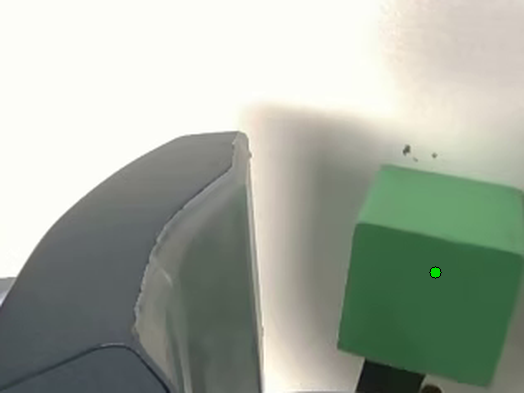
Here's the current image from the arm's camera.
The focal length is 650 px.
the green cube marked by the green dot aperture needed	1.5 inches
